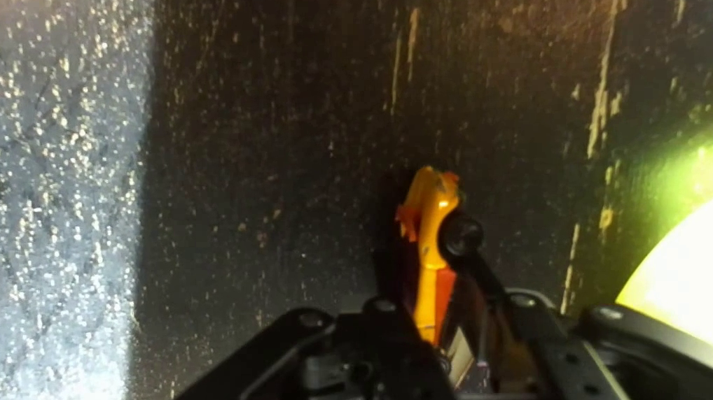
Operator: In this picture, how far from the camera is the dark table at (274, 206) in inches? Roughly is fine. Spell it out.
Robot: Seven inches.
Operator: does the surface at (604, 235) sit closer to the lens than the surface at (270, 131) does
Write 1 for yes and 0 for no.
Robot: 0
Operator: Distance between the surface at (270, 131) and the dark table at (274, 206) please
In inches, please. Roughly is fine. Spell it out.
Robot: One inch.
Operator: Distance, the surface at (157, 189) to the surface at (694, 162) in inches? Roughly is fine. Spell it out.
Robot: Eight inches.
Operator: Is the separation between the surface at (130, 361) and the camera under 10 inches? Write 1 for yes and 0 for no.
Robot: 1
